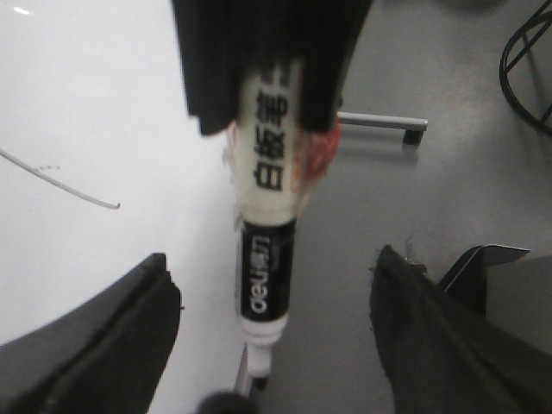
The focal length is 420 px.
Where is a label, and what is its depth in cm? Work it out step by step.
Pixel: (267, 246)
Opposite edges: (240, 269), (290, 271)
Size in pixels = √((290 - 240)² + (271 - 269)²) = 50 px
Physical size ≈ 1.3 cm
Depth = focal length · physical size / size in pixels = 420 · 1.3 / 50 = 10.9 cm
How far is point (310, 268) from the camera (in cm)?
116.3
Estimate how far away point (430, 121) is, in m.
1.359
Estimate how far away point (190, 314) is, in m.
0.363
